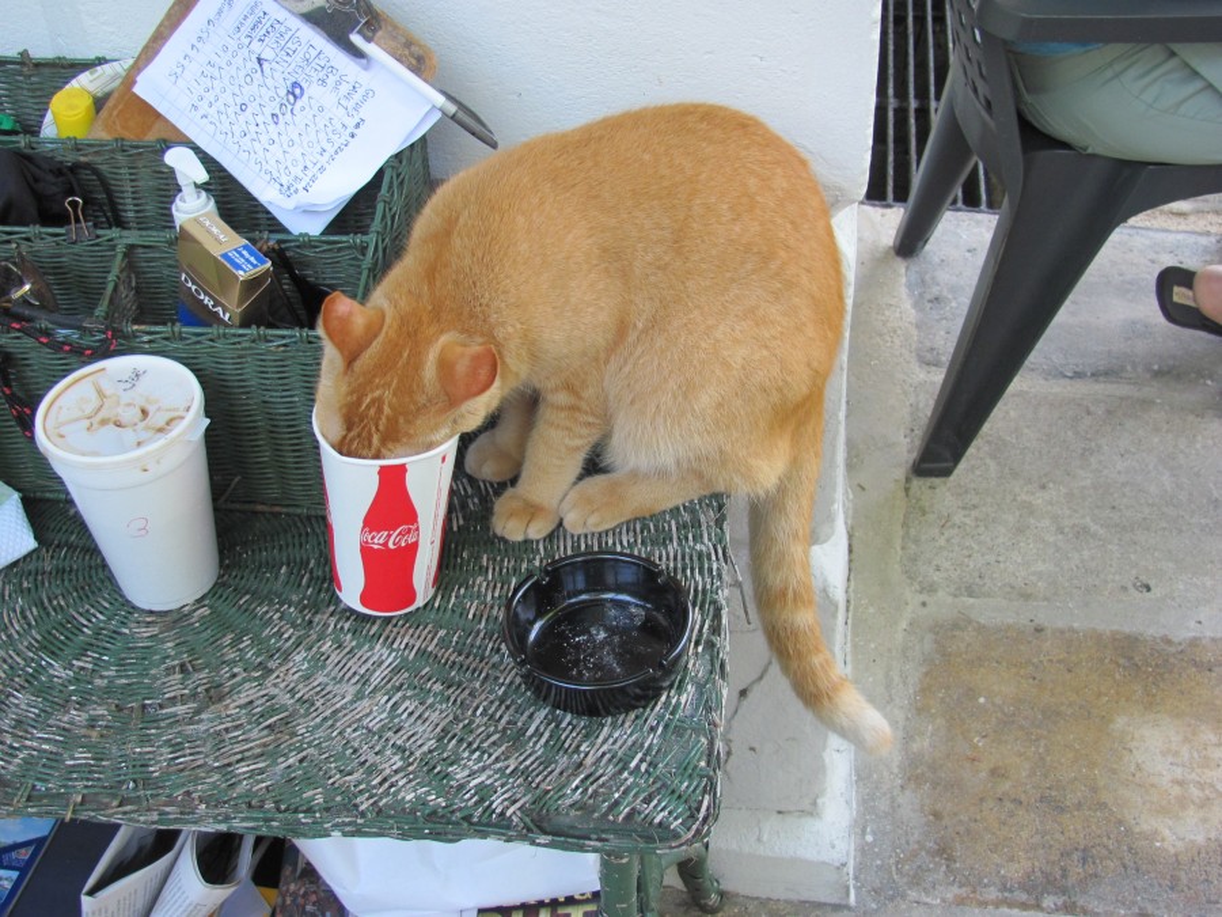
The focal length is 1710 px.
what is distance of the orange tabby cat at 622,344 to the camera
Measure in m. 1.113 m, roughly.
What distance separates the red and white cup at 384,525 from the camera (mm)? The camera is 974 mm from the red and white cup at 384,525.
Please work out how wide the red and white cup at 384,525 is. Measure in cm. Close to 8.9 cm.
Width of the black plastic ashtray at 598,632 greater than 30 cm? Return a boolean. false
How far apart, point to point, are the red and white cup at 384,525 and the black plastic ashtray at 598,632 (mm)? My estimate is 144 mm.
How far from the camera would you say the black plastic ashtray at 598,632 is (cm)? It's about 101.4 cm away.
